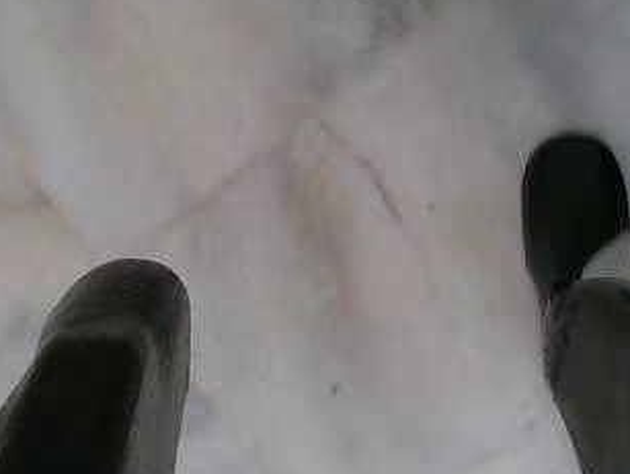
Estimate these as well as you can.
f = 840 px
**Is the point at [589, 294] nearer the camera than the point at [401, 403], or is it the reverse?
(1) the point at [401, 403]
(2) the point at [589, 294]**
2

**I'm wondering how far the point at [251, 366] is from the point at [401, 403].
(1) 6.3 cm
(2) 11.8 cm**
2

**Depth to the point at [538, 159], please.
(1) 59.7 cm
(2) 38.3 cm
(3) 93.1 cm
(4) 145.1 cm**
1

